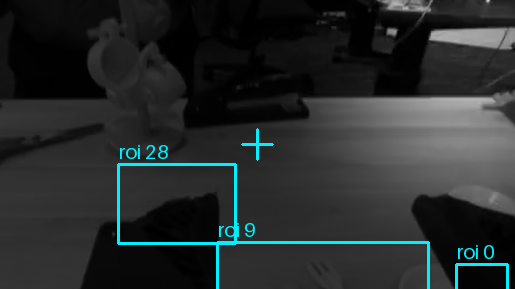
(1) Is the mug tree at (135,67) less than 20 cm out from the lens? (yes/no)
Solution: No.
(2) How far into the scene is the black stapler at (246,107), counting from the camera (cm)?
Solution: 62.8
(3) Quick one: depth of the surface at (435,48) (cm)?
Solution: 307.3
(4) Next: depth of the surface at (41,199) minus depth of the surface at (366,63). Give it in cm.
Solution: -236.9
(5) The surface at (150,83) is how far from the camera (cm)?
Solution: 49.5
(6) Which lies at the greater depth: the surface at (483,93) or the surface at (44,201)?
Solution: surface at (483,93)
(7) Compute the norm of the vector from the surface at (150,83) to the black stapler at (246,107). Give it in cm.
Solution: 17.2
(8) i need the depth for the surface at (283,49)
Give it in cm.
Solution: 299.1
